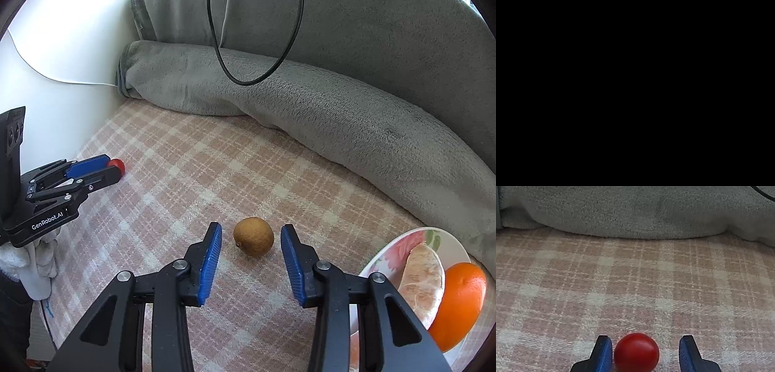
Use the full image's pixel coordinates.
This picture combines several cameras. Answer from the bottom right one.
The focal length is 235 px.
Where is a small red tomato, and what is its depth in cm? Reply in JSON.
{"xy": [636, 359], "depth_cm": 12.0}
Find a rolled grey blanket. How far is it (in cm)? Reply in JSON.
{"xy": [650, 196], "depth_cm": 19.5}
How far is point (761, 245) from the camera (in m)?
0.240
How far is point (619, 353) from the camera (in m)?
0.122
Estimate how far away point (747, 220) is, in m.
0.207
